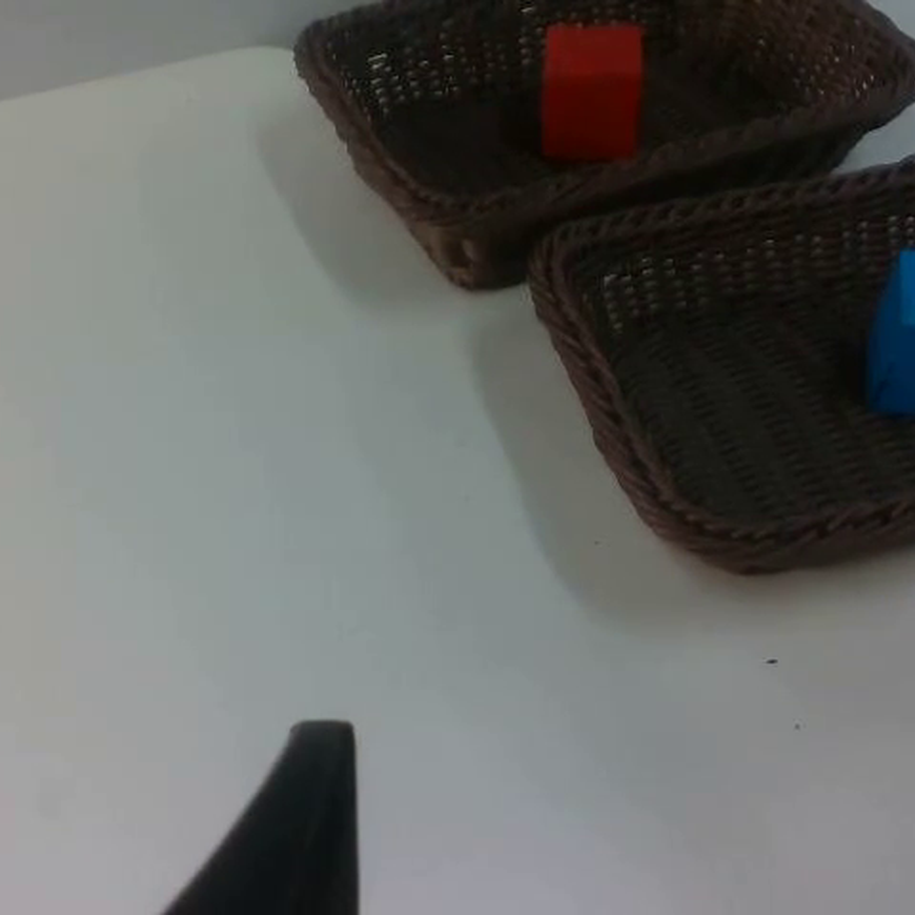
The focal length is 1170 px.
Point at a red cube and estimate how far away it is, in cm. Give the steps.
Position in the image: (595, 61)
Endpoints: (542, 92), (639, 92)
Apparent span = 639 - 542 = 97 px
Physical span ≈ 4.8 cm
Distance from the camera = focal length × physical span / apparent span = 1170 × 4.8 / 97 = 57.9 cm
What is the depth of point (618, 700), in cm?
44.0
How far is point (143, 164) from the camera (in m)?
0.672
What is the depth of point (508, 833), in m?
0.407
